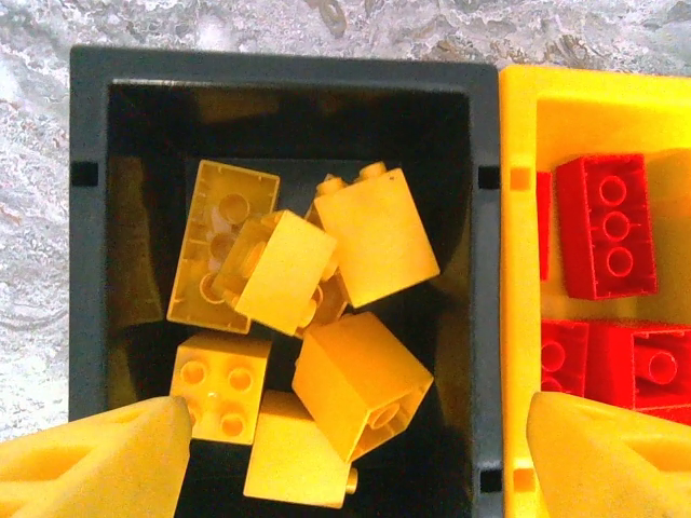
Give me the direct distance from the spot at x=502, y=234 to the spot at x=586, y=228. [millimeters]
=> 87
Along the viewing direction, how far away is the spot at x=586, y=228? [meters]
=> 0.189
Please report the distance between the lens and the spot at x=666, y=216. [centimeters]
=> 19.8
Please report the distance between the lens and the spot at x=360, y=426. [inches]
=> 5.5
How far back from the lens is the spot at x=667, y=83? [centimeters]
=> 13.5
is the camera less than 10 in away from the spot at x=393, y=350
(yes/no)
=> yes
